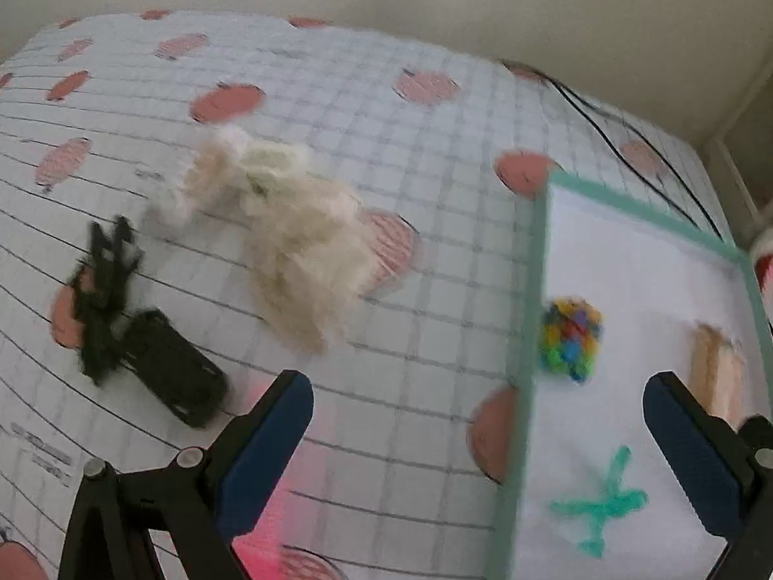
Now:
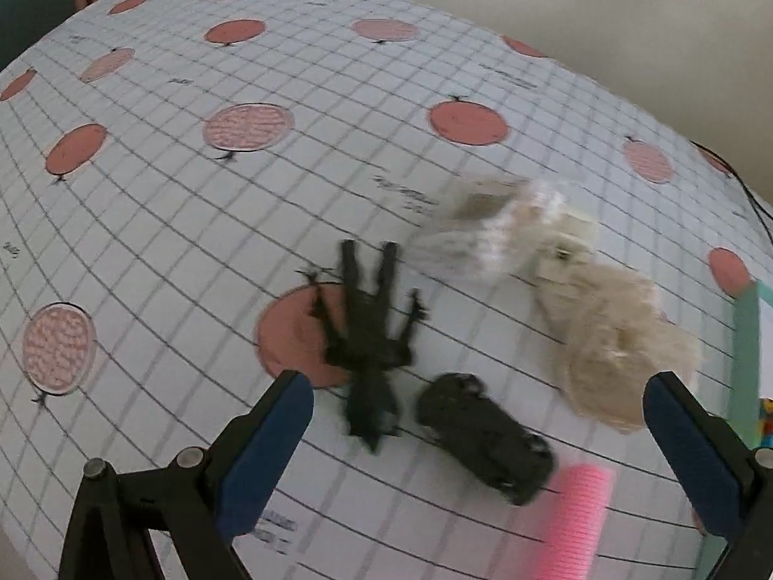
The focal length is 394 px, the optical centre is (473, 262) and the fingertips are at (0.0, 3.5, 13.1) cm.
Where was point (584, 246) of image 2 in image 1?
[271, 174]
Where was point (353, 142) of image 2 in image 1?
[128, 148]
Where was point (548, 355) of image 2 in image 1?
[252, 287]
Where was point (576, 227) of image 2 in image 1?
[274, 160]
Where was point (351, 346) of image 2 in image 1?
[86, 302]
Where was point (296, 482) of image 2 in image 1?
[69, 423]
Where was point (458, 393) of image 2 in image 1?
[145, 325]
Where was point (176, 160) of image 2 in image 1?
[17, 203]
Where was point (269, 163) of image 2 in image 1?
[71, 185]
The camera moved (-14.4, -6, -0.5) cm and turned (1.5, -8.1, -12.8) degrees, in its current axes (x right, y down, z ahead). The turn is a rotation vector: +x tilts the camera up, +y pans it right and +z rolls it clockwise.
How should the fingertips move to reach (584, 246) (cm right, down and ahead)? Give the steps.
Same point in image 1: (271, 174)
Lens distortion: too large to triangulate
Depth ≈ 23.1 cm
Right of the camera ≈ 6.7 cm
Down from the camera ≈ -0.9 cm
From the fingertips = (right, down, depth) - fingertips = (6.7, -0.9, 23.1) - (0.0, 3.5, 13.1) = (6.7, -4.4, 10.0) cm
Between the fingers? no
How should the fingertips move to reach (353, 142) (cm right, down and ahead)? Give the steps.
Same point in image 1: (128, 148)
Lens distortion: too large to triangulate
Depth ≈ 27.5 cm
Right of the camera ≈ -8.9 cm
Down from the camera ≈ -9.0 cm
From the fingertips = (right, down, depth) - fingertips = (-8.9, -9.0, 27.5) - (0.0, 3.5, 13.1) = (-8.9, -12.5, 14.4) cm
Between the fingers? no
